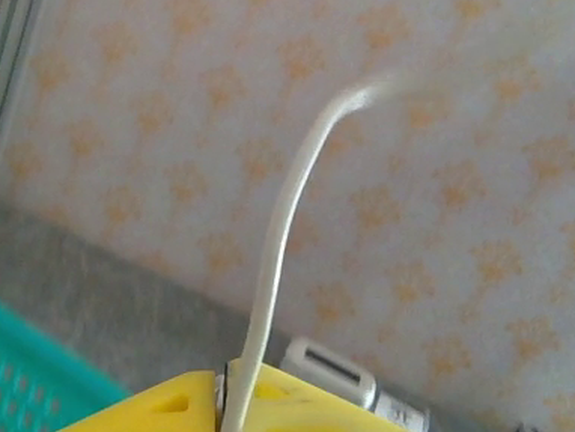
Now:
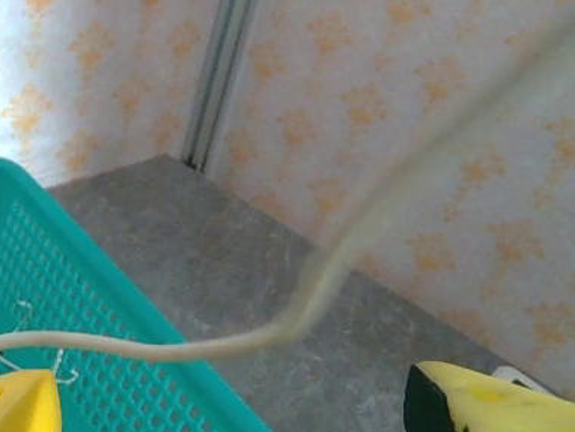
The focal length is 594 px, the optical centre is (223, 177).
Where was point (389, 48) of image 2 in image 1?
[174, 56]
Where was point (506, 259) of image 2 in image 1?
[287, 248]
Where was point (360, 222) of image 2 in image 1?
[152, 227]
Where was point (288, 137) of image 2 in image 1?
[75, 148]
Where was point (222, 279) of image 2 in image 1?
[16, 285]
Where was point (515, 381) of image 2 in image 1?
[308, 350]
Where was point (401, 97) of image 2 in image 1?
[186, 102]
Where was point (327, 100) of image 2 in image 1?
[115, 107]
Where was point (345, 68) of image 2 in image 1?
[132, 76]
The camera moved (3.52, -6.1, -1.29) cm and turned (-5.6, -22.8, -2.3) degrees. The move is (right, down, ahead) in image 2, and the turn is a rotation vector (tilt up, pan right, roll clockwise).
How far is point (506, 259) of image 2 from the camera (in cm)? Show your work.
In image 1: (287, 248)
Lens distortion: small
Without the rotation = (287, 248) rotated by (5.6, 22.8, 2.3) degrees = (548, 202)
Shift in y = 202 - 259 = -57 px
Pixels from centre = 202 - 177 = 25 px
Depth = (focal length * move down - pixels from centre * move ahead) / shift = (594 * (-6.1) - 25 * (-1.29)) / (-57) = (-3623.4 - (-32.25)) / (-57) = -3591.15 / (-57) = 63.0 cm
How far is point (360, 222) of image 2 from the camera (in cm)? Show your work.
In image 1: (152, 227)
Lens distortion: small
Without the rotation = (152, 227) rotated by (5.6, 22.8, 2.3) degrees = (392, 171)
Shift in y = 171 - 222 = -51 px
Pixels from centre = 171 - 177 = -6 px
Depth = (focal length * move down - pixels from centre * move ahead) / shift = (594 * (-6.1) - (-6) * (-1.29)) / (-51) = (-3623.4 - 7.74) / (-51) = -3631.14 / (-51) = 71.2 cm
